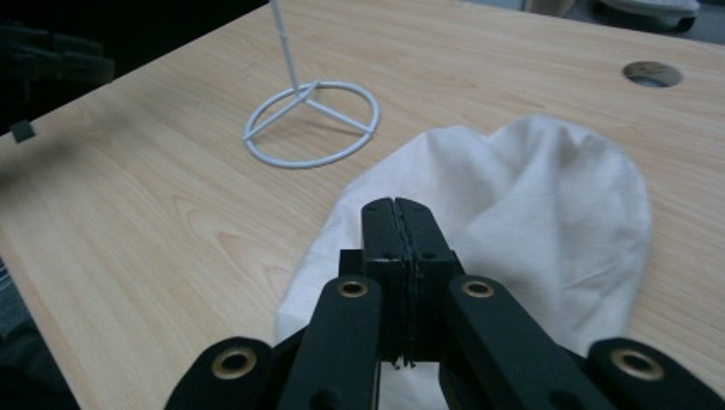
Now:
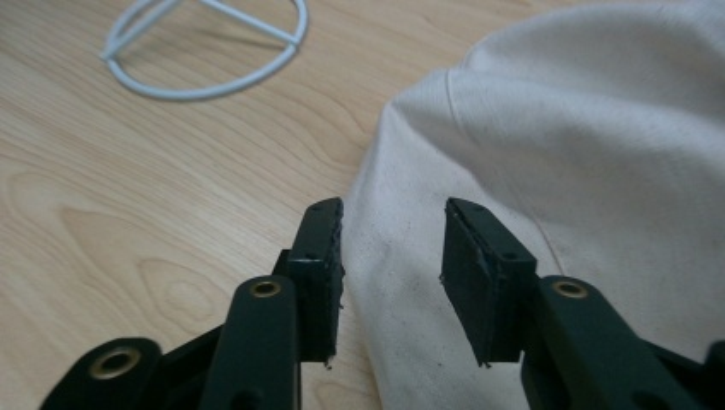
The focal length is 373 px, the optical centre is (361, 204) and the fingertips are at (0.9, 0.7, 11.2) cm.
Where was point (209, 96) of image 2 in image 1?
[310, 166]
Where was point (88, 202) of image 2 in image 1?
[233, 229]
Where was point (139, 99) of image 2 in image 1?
[265, 166]
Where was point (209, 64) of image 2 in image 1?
[310, 144]
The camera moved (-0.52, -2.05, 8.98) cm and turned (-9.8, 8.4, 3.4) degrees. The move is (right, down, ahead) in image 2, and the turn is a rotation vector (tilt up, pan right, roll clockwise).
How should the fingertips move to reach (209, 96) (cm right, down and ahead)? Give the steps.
In image 1: (310, 166)
Lens distortion: small
Corrected for the turn = (310, 166) rotated by (9.8, -8.4, -3.4) degrees = (246, 102)
Shift in x = 246 - 209 = 37 px
Pixels from centre = 246 - 361 = -115 px
Depth = (focal length * move right - pixels from centre * move ahead) / shift = (373 * (-0.52) - (-115) * 8.98) / 37 = (-193.96 - (-1032.7)) / 37 = 838.74 / 37 = 22.7 cm
Right of the camera = (x - centre x) * depth / focal length = (209 - 361) * 22.7 / 373 = -9.3 cm
Down from the camera = (y - centre y) * depth / focal length = (96 - 204) * 22.7 / 373 = -6.6 cm
From the fingertips = (right, down, depth) - fingertips = (-9.3, -6.6, 22.7) - (0.9, 0.7, 11.2) = (-10.2, -7.3, 11.5) cm
If I closed now, would that point be between the fingertips? no
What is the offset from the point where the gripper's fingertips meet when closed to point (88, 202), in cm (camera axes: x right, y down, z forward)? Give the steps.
In image 1: (233, 229)
Lens distortion: small
Corrected for the turn = (233, 229) rotated by (9.8, -8.4, -3.4) degrees = (168, 174)
Shift in x = 168 - 88 = 80 px
Pixels from centre = 168 - 361 = -193 px
Depth = (focal length * move right - pixels from centre * move ahead) / shift = (373 * (-0.52) - (-193) * 8.98) / 80 = (-193.96 - (-1733.14)) / 80 = 1539.18 / 80 = 19.2 cm
Right of the camera: about -14.3 cm
Down from the camera: about -0.1 cm
From the fingertips = (right, down, depth) - fingertips = (-14.3, -0.1, 19.2) - (0.9, 0.7, 11.2) = (-15.2, -0.8, 8.0) cm
If I closed now, would that point be between the fingertips? no
